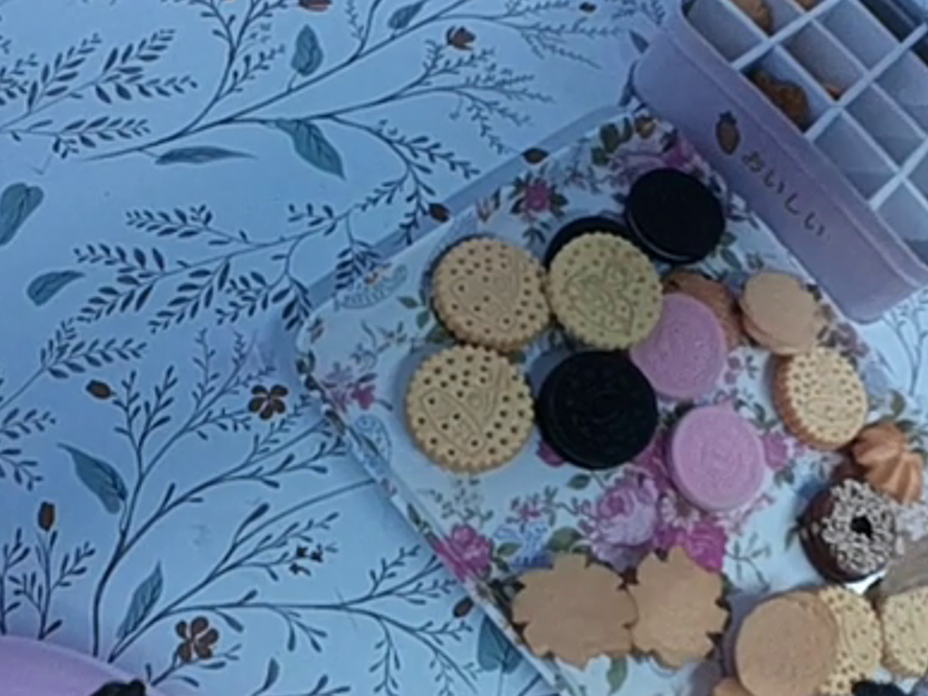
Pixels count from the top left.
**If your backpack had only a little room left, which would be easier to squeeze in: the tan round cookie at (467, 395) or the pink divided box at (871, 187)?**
the tan round cookie

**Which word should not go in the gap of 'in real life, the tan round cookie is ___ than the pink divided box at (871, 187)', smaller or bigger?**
bigger

